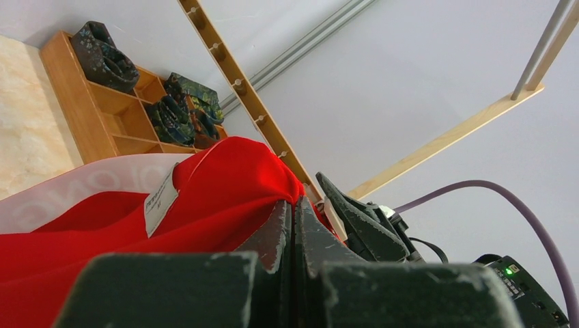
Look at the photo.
How far back from the lens is the black housing at x=529, y=297? (Unit: cm)
Answer: Its depth is about 21.3cm.
Need depth of pixel x=276, y=178 from the camera. (Unit: cm)
Answer: Roughly 13.9cm.
If I'm looking through this camera, how far away is pixel x=327, y=203? (Unit: cm)
Answer: 19.5cm or so.
Tell me how far into the scene pixel x=444, y=124 sits, measured from the camera. (Unit: cm)
Answer: The camera is 66.4cm from pixel x=444, y=124.
Would you say pixel x=413, y=63 lies more than 200cm from where the camera is? Reply YES or NO.
Answer: NO
